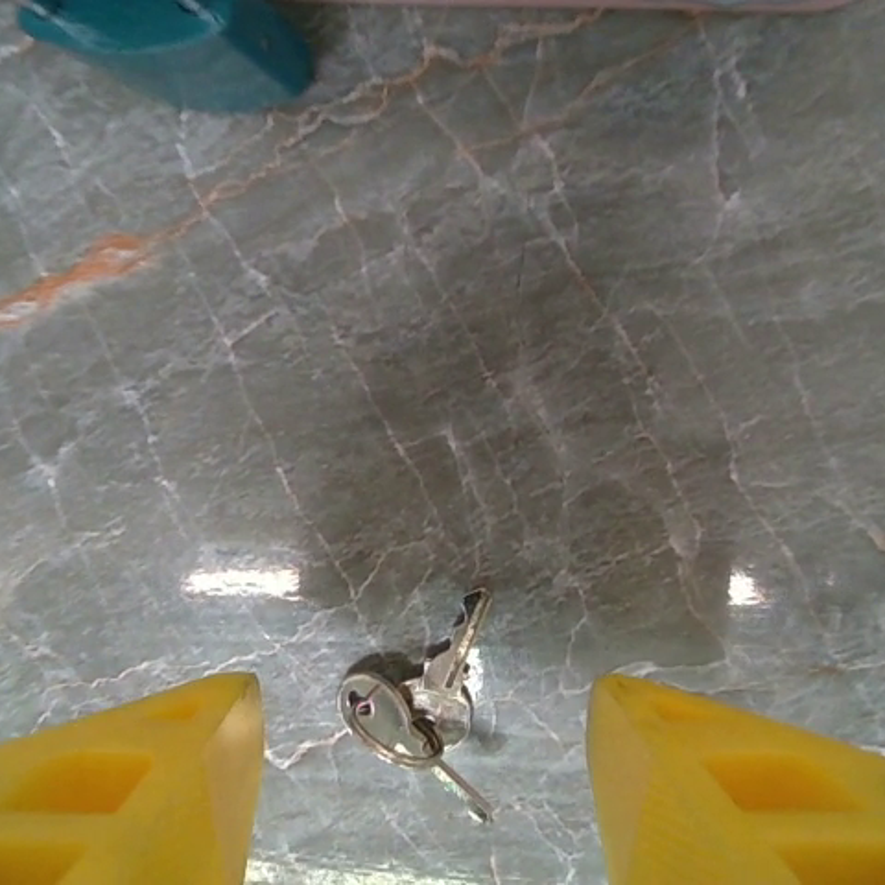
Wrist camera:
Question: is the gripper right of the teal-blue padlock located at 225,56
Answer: yes

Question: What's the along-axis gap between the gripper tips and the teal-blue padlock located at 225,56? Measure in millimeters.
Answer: 22

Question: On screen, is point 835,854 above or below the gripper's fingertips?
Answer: below

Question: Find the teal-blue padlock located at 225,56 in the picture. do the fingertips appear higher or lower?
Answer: lower

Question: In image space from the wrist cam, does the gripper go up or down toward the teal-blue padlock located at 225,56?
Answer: up

